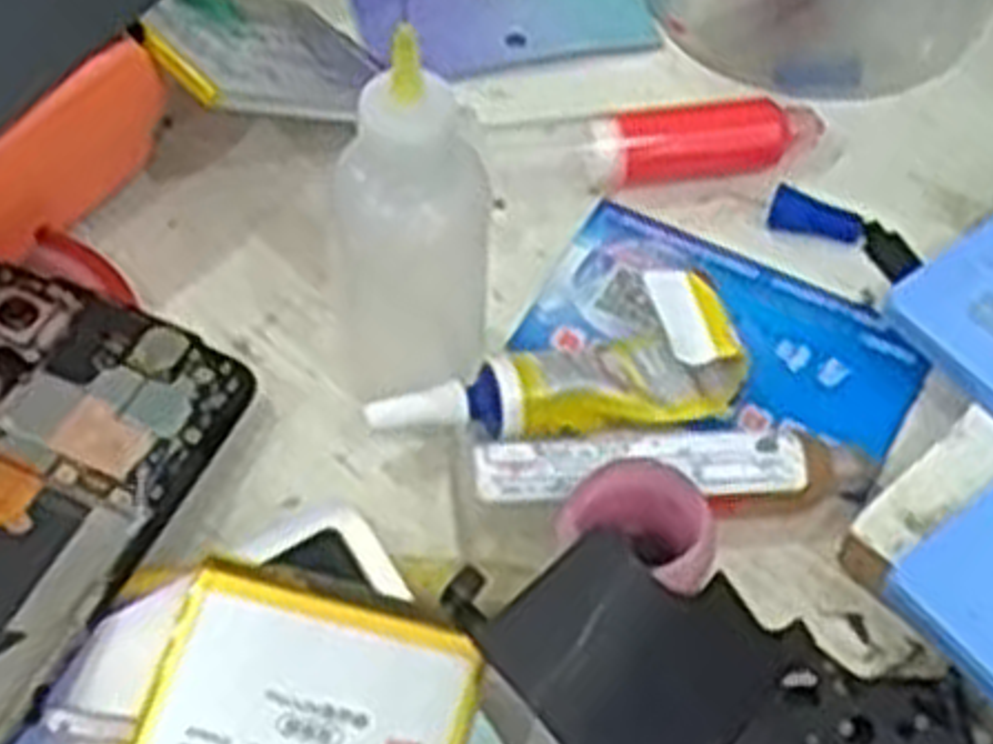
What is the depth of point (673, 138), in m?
0.44
